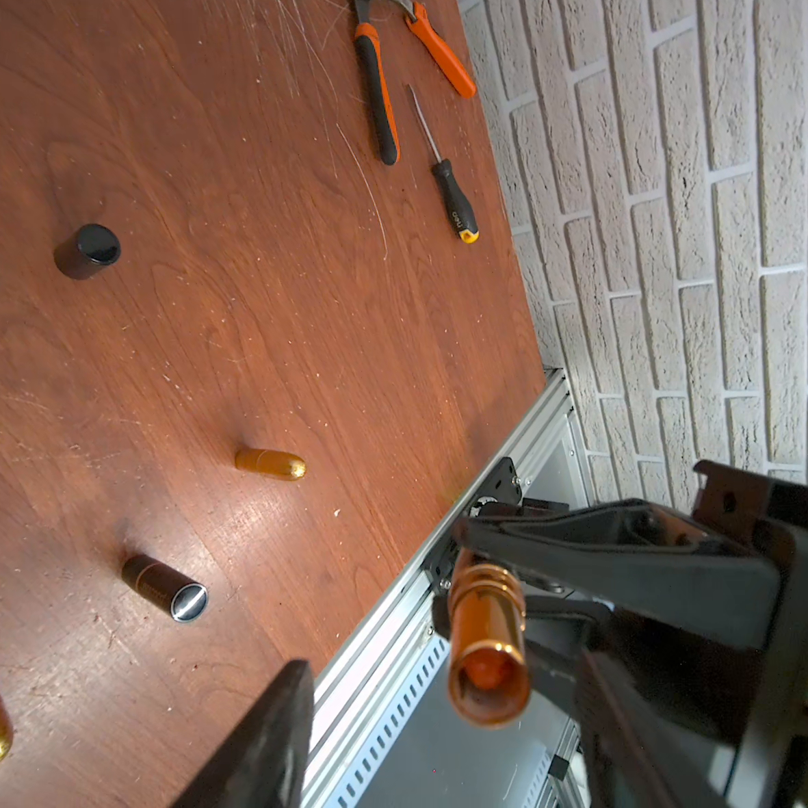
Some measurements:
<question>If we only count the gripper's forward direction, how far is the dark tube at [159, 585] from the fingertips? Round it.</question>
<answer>approximately 13 centimeters</answer>
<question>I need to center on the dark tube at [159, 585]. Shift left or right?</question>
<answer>left</answer>
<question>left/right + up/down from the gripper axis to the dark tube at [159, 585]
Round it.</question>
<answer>17 centimeters left; 11 centimeters down</answer>
